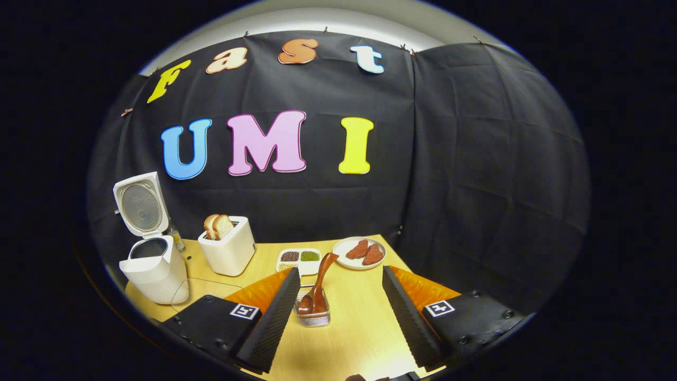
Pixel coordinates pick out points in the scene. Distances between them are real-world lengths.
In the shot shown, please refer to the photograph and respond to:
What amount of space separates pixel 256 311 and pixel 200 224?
35.57 inches

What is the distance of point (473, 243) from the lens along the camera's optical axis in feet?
1.750

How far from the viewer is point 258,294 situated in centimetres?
8.6

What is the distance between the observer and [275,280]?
11.0 centimetres

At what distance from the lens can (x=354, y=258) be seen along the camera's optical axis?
22.02 inches

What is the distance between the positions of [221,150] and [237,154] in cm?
8.7

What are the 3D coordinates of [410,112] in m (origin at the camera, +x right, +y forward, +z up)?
(0.394, 0.783, 0.515)

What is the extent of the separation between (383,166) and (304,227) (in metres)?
0.514

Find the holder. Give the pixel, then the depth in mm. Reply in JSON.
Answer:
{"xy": [313, 313], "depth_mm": 255}

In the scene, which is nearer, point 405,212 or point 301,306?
point 301,306

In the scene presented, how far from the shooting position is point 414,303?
7.4cm

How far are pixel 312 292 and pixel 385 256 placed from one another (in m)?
0.323

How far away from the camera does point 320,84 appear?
635mm

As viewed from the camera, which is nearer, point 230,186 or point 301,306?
point 301,306

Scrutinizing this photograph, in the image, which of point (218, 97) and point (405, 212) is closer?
point (218, 97)

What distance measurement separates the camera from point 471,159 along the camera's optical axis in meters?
0.552

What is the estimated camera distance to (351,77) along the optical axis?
2.156 feet

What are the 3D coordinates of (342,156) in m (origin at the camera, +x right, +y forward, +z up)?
(0.016, 0.750, 0.193)
